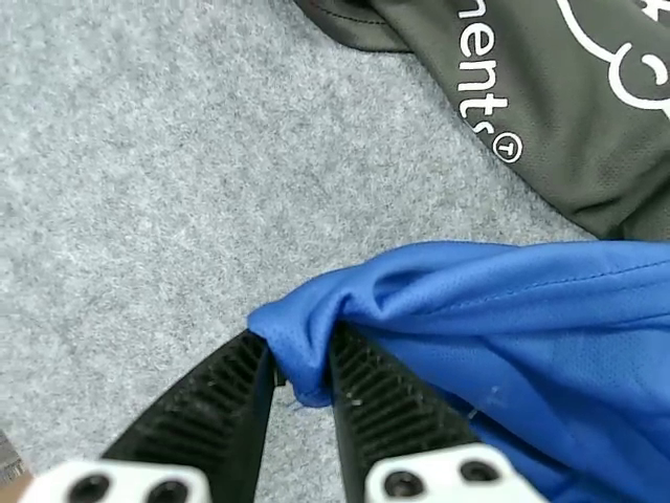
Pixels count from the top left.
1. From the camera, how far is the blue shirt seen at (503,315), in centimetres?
13.8 cm
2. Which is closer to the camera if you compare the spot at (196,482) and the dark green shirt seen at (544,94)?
The spot at (196,482)
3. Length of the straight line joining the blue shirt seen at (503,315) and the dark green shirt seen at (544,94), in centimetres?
9.3 cm
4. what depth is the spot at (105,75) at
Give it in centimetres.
20.2 cm
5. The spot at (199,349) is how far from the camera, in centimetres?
20.6 cm
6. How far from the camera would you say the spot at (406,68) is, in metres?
0.197 m
